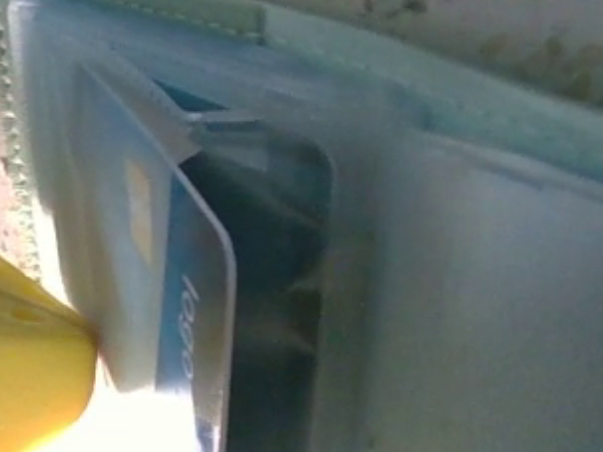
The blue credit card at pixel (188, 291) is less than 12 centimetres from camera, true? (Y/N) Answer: Y
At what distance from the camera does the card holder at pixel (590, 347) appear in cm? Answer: 7.3 centimetres
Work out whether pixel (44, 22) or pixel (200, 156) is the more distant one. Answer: pixel (44, 22)
